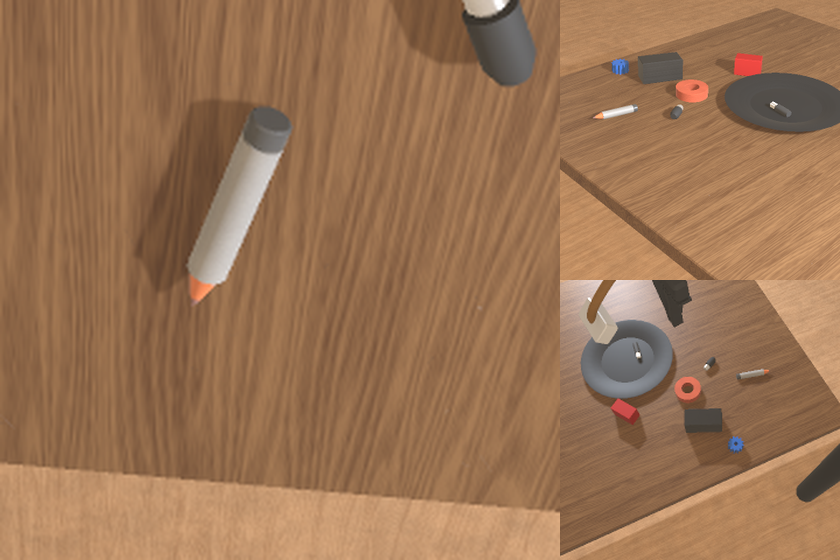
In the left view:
Query: What's the range from the camera to the plug located at [496, 26] in centimeters?
Result: 39.3 cm
Query: Depth estimate for the marker located at [237, 199], please. Answer in centimeters.
Result: 44.9 cm
Query: Need to know the nearer one: pixel [79, 126] or pixel [483, 425].
Result: Pixel [79, 126]
Query: In this picture, how far from the camera is pixel [99, 23] in centimeters?
Result: 42.3 cm
Query: Along the viewing direction, how far away is pixel [365, 226] in centimeters?
Result: 47.4 cm
Query: Would you say pixel [88, 179] sits under 30 cm away from the camera? (Y/N)
Result: N
Query: Give me the depth of pixel [124, 136]. Answer in centimeters.
Result: 45.3 cm
